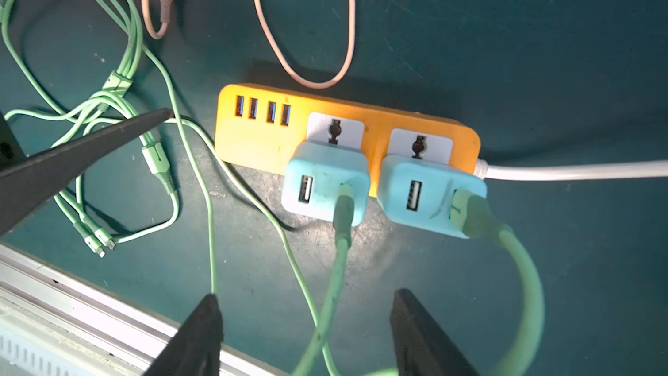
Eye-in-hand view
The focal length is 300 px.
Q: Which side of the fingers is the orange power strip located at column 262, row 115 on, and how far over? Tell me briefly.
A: 2.4 centimeters to the left.
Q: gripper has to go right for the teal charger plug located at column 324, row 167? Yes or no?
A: yes
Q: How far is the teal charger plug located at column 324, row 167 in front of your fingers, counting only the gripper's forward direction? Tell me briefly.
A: Roughly 6.1 centimeters.
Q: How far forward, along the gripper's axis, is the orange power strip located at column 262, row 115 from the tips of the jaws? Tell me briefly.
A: 10.9 centimeters forward.
